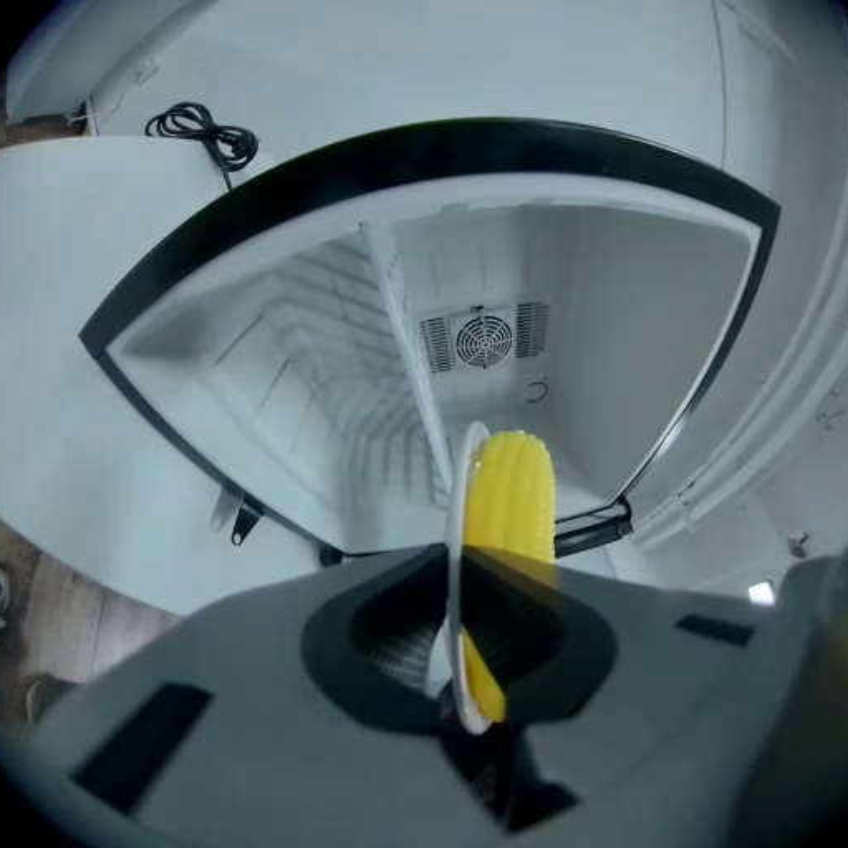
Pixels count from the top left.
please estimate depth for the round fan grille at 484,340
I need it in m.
It's roughly 0.338 m from the lens.
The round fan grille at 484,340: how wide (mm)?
Somewhere near 79 mm.
